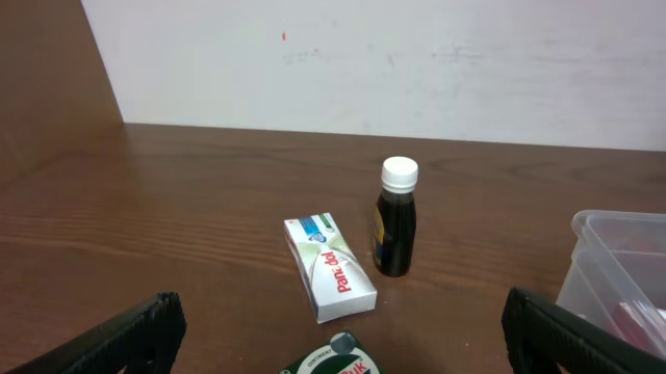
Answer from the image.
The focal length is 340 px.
Moving left or right — which one takes the gripper away from the white cap at x=401, y=167? Answer: Left
quick one: in the image, would the white Panadol box at x=340, y=290 go down or up to get to the white cap at x=401, y=167? Answer: Up
